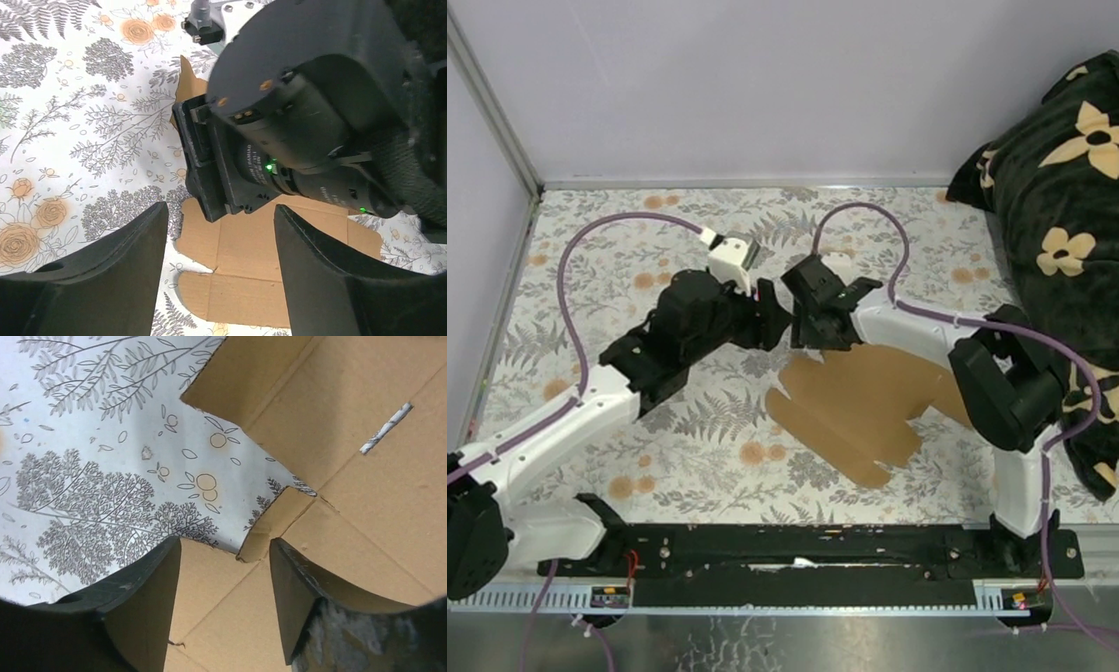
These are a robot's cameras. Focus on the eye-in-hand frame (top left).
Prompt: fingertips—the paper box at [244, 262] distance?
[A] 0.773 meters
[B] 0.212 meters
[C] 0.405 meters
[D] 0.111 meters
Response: [B]

